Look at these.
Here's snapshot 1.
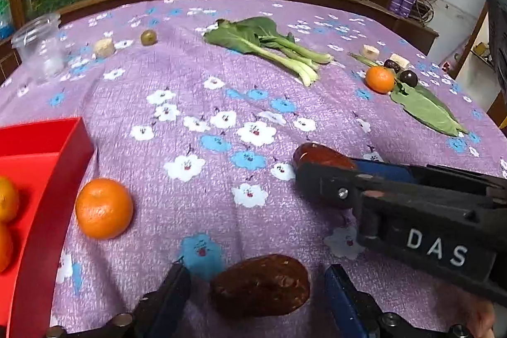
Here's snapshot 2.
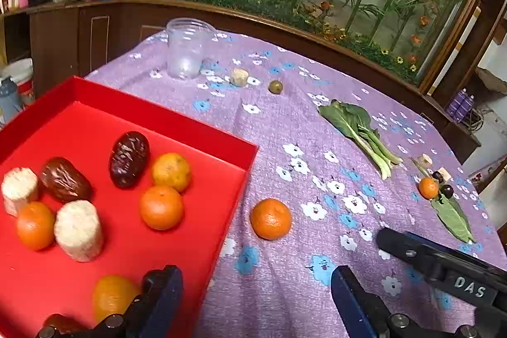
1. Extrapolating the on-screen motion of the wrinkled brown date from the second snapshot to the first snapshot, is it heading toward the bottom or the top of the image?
The bottom.
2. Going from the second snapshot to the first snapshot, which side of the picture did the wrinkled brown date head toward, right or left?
Right.
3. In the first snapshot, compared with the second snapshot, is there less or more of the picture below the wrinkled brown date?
Less.
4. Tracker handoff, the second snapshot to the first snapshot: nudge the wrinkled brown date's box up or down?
Down.
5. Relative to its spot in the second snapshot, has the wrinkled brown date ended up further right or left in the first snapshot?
Right.
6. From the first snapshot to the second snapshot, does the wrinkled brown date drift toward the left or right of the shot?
Left.
